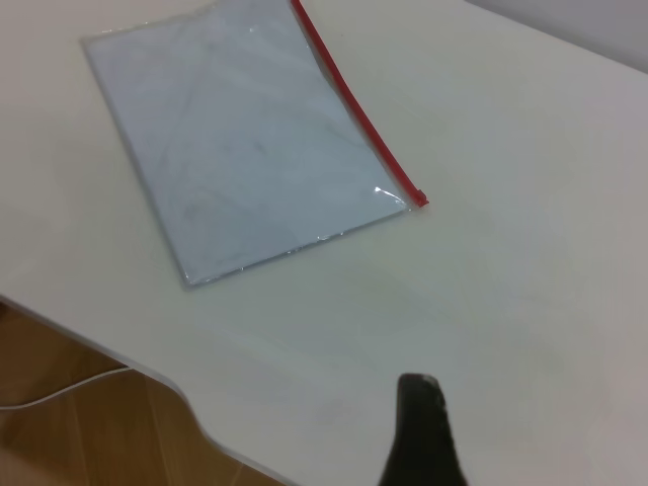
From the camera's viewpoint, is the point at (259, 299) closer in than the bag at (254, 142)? yes
